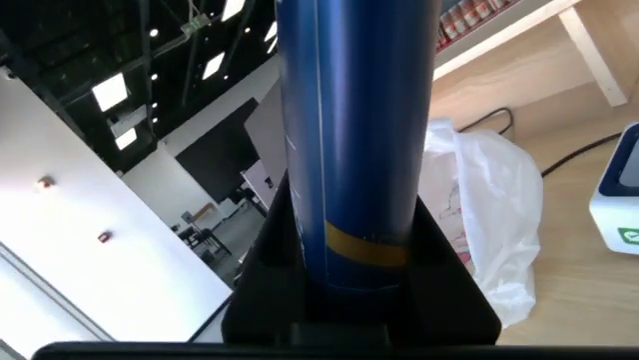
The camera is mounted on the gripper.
1. Which one's further back, point [509, 258] or point [284, 260]?
point [509, 258]
2. What is the distance between the camera and point [550, 207]? Write numbers in words.
fifteen inches
3. What's the distance from my viewpoint to point [458, 59]? Write numbers in words.
twenty inches
